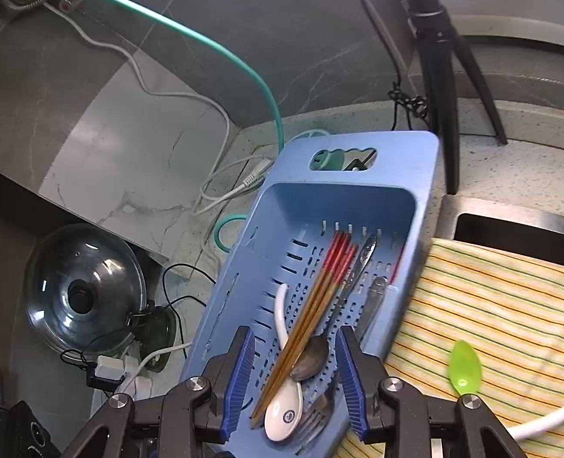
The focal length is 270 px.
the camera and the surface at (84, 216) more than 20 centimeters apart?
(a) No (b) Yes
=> b
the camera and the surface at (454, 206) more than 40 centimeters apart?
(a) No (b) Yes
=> a
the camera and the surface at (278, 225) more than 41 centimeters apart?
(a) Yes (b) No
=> b
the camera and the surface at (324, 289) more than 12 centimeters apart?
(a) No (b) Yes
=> b
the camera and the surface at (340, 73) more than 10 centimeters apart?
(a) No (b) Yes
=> b
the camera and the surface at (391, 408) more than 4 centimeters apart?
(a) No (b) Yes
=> b
